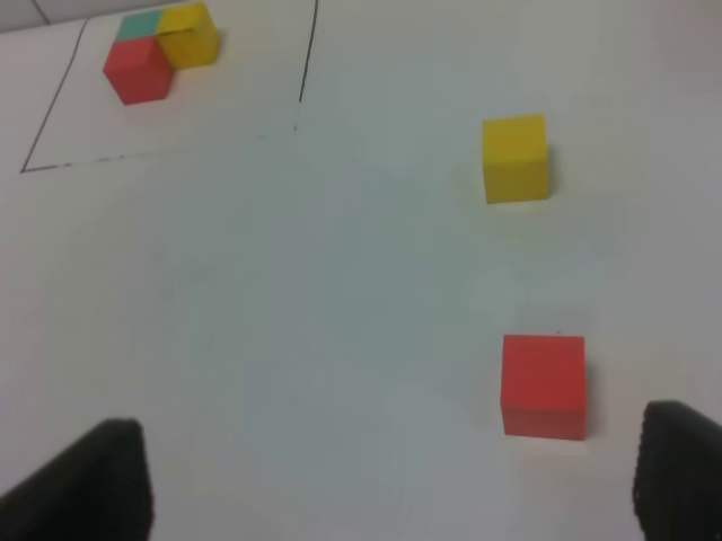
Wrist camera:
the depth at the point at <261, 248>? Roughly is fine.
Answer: That's 44 centimetres.
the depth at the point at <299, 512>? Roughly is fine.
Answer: That's 33 centimetres.
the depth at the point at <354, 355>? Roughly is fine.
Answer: That's 38 centimetres.
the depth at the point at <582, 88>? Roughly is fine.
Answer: That's 47 centimetres.
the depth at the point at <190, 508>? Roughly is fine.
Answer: That's 34 centimetres.
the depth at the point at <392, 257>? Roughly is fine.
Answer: That's 42 centimetres.
